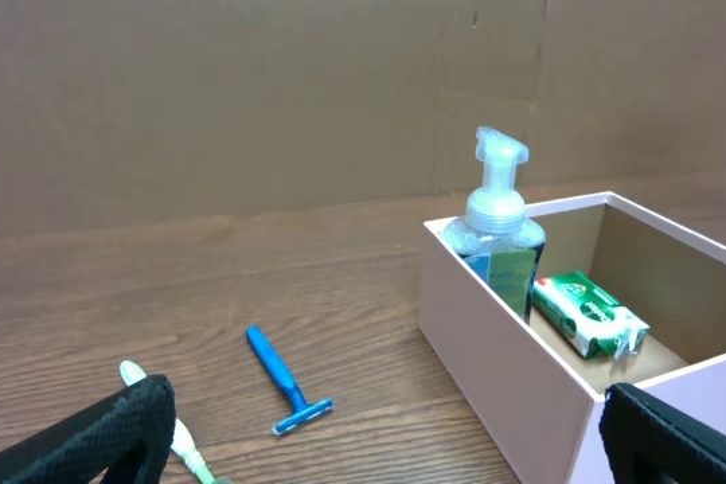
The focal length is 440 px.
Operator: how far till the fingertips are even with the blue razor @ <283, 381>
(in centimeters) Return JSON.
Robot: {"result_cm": 16.3}
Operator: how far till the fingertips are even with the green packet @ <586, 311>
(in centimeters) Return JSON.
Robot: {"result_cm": 22.9}
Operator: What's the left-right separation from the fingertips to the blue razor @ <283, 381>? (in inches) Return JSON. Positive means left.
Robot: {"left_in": 3.0}
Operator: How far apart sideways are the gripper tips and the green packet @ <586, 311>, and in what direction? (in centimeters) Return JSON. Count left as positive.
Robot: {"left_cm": -16.2}
